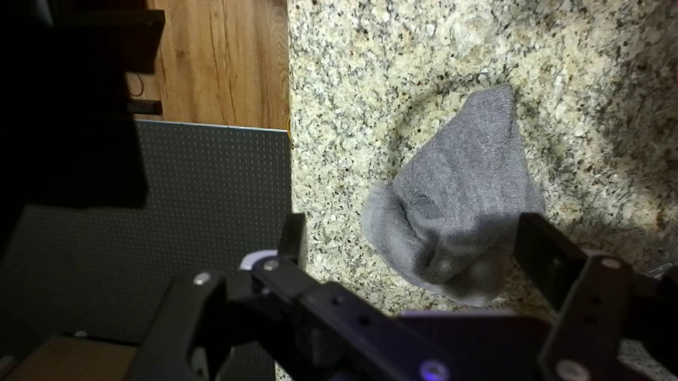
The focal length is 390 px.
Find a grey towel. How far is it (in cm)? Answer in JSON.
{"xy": [466, 169], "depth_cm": 38.6}
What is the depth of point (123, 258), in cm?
188.9
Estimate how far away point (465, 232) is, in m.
0.366
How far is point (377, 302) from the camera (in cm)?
62.9
